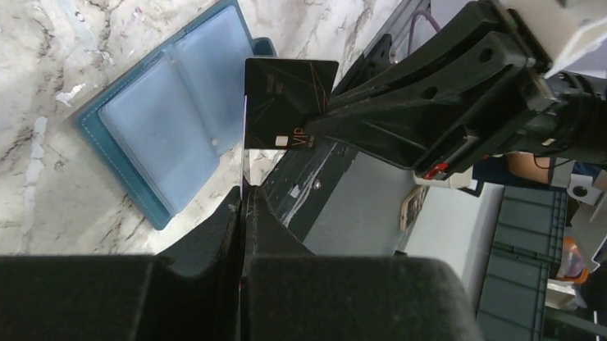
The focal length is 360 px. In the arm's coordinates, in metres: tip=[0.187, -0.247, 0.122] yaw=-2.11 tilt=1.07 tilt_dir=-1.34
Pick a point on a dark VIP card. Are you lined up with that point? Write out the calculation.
Dark VIP card: at (289, 84)
Spot straight below the gripper: (111, 157)
Gap right in the picture ≈ 0.079 m
Gap up in the picture ≈ 0.041 m
Picture right, in the arm's axes = (cos(yaw), sin(yaw)) = (cos(-2.11), sin(-2.11)) = (-0.513, -0.858)
Picture up, in the arm's axes = (-sin(yaw), cos(yaw)) = (0.858, -0.513)
Move = gap right × picture right + gap up × picture up = 0.079 × (-0.513, -0.858) + 0.041 × (0.858, -0.513) = (-0.005, -0.089) m
New position = tip + move = (0.187, -0.247) + (-0.005, -0.089) = (0.182, -0.336) m
Length of the move = √((-0.005)² + (-0.089)²) = 0.089 m
Lined up (within 0.02 m)? 0.089 ≥ 0.02, so no
